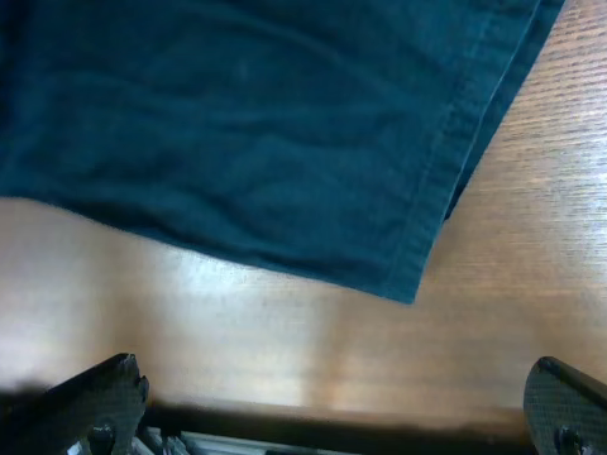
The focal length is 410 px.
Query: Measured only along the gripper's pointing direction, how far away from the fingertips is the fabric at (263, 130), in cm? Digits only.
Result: 10.0
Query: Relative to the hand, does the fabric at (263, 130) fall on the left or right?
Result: left
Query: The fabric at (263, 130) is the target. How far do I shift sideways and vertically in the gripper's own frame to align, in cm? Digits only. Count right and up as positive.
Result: [-3.0, 3.6]
